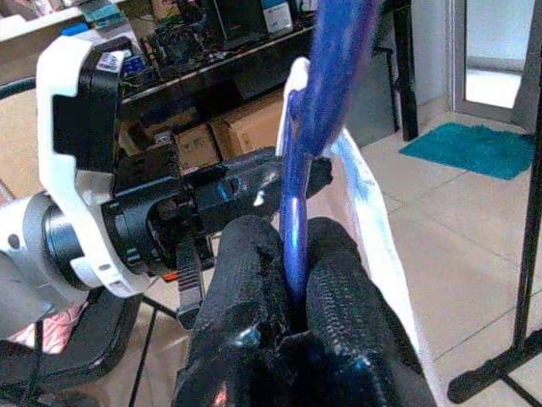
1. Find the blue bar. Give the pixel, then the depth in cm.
(313, 120), 6.2 cm
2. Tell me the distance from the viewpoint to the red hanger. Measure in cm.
not in view
